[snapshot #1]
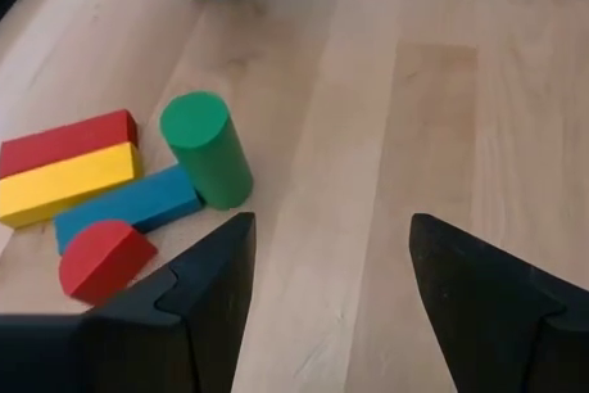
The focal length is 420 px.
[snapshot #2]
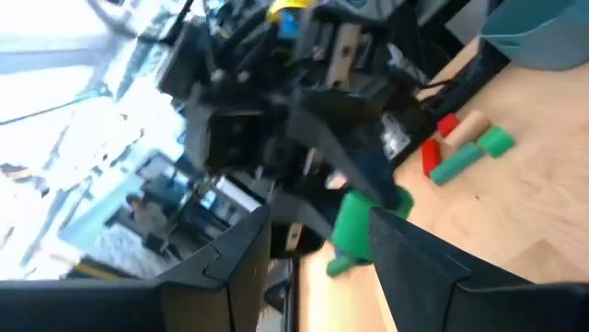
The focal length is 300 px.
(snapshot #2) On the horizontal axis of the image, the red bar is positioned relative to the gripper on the right.
